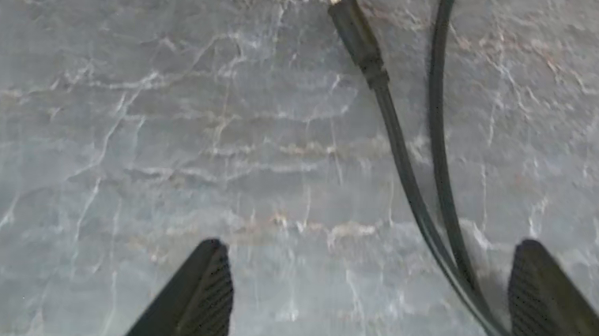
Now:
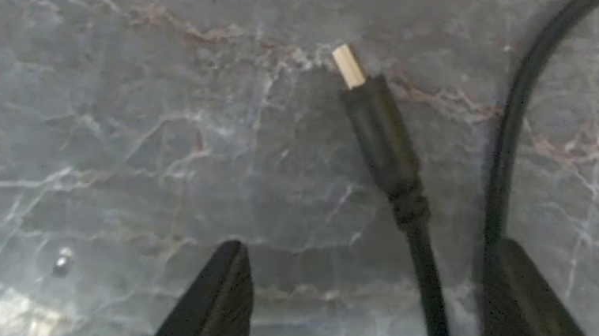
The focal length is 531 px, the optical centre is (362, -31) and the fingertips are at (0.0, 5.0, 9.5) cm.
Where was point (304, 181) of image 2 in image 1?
[308, 74]
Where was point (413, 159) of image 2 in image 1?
[377, 47]
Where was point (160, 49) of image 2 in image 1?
out of view
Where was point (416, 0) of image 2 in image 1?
out of view
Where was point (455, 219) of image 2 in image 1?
[410, 94]
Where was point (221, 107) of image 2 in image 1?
[252, 28]
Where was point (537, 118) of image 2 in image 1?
[459, 24]
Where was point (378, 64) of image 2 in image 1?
out of view
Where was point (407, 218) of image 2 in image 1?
[375, 80]
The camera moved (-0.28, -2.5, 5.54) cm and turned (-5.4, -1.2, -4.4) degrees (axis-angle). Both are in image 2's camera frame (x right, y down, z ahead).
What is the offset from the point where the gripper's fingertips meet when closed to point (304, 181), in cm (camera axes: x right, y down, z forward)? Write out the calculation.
Match in image 1: (308, 74)
Lens distortion: small
Without the rotation = (308, 74) rotated by (5.4, 1.2, 4.4) degrees = (314, 19)
Parallax in y = 19 - 181 = -162 px
Pixels from centre = 19 - (-31) = 50 px
Depth = (focal length * move down - pixels from centre * move ahead) / parallax = (531 * (-2.5) - 50 * 5.54) / (-162) = (-1327.5 - 277) / (-162) = -1604.5 / (-162) = 9.9 cm
Right of the camera: about -1.1 cm
Down from the camera: about 3.7 cm
From the fingertips = (right, down, depth) - fingertips = (-1.1, 3.7, 9.9) - (0.0, 5.0, 9.5) = (-1.1, -1.3, 0.4) cm
Would closing now pinch that exact spot? maybe
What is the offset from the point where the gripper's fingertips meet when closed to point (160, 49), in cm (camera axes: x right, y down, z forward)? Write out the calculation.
Match in image 1: out of view, so can't triangulate
Estimated depth: about 9.8 cm
Right of the camera = (x - centre x) * depth / focal length = (160 - 362) * 9.8 / 531 = -3.7 cm
Down from the camera = (y - centre y) * depth / focal length = (49 - (-31)) * 9.8 / 531 = 1.5 cm
From the fingertips = (right, down, depth) - fingertips = (-3.7, 1.5, 9.8) - (0.0, 5.0, 9.5) = (-3.7, -3.5, 0.3) cm
Would closing now pinch that exact spot? no
